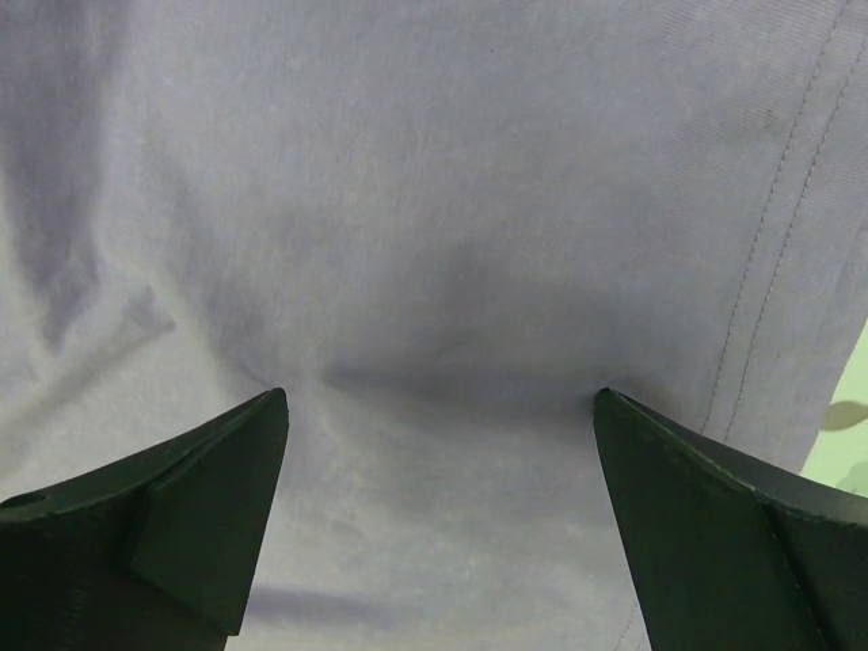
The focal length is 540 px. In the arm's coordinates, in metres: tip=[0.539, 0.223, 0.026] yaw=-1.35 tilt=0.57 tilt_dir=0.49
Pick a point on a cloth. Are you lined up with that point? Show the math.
Cloth: pixel (436, 217)
Going straight down, the gripper lands at: (446, 382)
Gap right in the image ≈ -0.002 m
Gap up in the image ≈ 0.049 m
Image right, in the arm's axes = (cos(yaw), sin(yaw)) = (cos(-1.35), sin(-1.35)) = (0.219, -0.976)
Image up, in the arm's axes = (-sin(yaw), cos(yaw)) = (0.976, 0.219)
Move = gap right × image right + gap up × image up = -0.002 × (0.219, -0.976) + 0.049 × (0.976, 0.219) = (0.047, 0.013) m
Goal = tip + move = (0.539, 0.223) + (0.047, 0.013) = (0.586, 0.236) m
Distance to move = √(0.047² + 0.013²) = 0.049 m
Lined up (within 0.02 m)? 0.049 ≥ 0.02, so no
